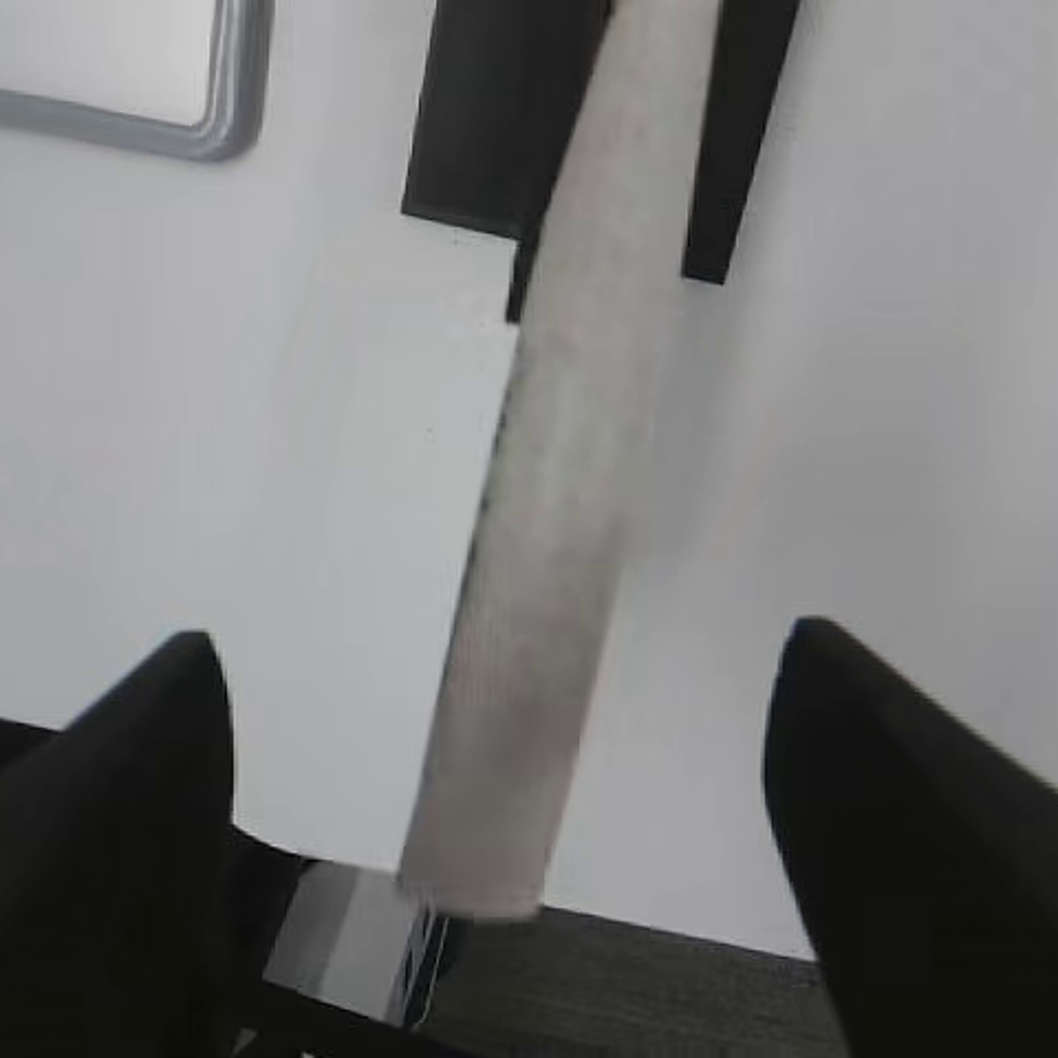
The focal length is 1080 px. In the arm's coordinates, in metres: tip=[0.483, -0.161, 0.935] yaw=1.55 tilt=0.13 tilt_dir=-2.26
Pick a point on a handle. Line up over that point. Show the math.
Handle: at (565, 441)
Spot straight below the gripper: (509, 670)
Error right in the picture: about 0.006 m
Error up in the picture: about 0.028 m
Picture right, in the arm's axes = (cos(yaw), sin(yaw)) = (cos(1.55), sin(1.55)) = (0.021, 1.000)
Picture up, in the arm's axes = (-sin(yaw), cos(yaw)) = (-1.000, 0.021)
Move = error right * picture right + error up * picture up = 0.006 * (0.021, 1.000) + 0.028 * (-1.000, 0.021) = (-0.028, 0.007) m
New position = tip + move = (0.483, -0.161) + (-0.028, 0.007) = (0.455, -0.154) m
Length of the move = sqrt((-0.028)^2 + 0.007^2) = 0.029 m
Lined up already (within 0.02 m)? 0.029 >= 0.02, so no
